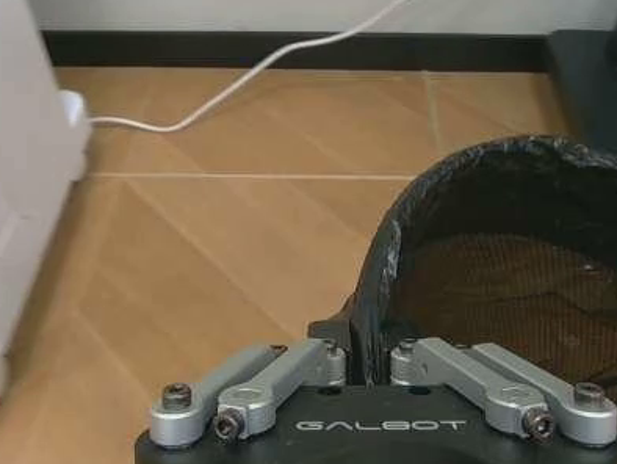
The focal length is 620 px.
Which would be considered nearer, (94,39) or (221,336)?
(221,336)

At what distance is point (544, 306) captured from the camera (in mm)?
315

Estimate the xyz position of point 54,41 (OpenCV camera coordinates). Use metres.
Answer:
(-0.375, -0.281, 0.901)

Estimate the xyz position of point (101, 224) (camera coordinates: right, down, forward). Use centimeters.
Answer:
(-24.1, -0.9, 72.7)

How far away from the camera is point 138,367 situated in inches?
23.84

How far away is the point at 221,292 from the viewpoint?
662mm

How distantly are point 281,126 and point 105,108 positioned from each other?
25.1cm

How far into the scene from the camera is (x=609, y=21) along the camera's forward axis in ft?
2.77

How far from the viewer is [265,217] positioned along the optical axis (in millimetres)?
730

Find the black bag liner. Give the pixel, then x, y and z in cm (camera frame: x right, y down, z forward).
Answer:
(578, 199), at (12.4, -1.5, 27.9)

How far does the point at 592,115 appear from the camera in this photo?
0.70 metres

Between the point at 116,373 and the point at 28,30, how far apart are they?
0.34 m

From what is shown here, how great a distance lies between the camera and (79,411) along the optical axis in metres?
0.58

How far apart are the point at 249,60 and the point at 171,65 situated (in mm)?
119

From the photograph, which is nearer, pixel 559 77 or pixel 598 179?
pixel 598 179

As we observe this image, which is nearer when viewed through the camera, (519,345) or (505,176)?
(505,176)

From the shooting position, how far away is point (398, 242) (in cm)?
21.0

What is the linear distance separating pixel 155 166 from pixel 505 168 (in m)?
0.60
